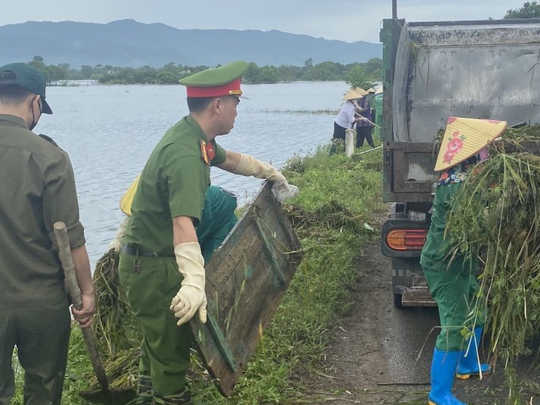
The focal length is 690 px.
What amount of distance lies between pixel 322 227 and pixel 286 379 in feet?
12.4

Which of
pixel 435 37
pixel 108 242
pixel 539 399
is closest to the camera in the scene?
pixel 539 399

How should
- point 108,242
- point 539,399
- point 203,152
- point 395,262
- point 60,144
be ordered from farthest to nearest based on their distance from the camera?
point 60,144, point 108,242, point 395,262, point 539,399, point 203,152

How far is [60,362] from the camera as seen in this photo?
3.27 metres

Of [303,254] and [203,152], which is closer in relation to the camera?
[203,152]

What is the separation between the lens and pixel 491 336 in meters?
3.57

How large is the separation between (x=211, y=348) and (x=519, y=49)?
507 cm

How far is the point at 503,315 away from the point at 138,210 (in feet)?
6.21

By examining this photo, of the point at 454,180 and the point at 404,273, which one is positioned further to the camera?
the point at 404,273

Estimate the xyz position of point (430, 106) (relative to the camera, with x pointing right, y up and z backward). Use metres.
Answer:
(1.60, 0.95, -6.82)

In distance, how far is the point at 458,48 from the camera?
691 cm

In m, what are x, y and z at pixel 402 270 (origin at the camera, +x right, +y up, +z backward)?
(1.01, -0.52, -5.24)

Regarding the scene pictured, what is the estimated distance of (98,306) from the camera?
14.5 ft

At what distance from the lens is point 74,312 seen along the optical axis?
10.6ft

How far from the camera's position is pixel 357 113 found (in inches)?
656

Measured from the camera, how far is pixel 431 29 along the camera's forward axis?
706 centimetres

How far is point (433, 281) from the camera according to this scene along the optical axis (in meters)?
4.04

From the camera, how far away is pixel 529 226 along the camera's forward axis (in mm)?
3550

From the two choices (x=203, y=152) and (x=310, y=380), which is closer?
(x=203, y=152)

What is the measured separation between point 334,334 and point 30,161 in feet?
9.84

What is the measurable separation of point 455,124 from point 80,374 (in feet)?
9.14

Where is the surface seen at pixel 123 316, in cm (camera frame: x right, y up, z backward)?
(-93, -73, -448)

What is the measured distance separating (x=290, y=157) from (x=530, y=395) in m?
13.9
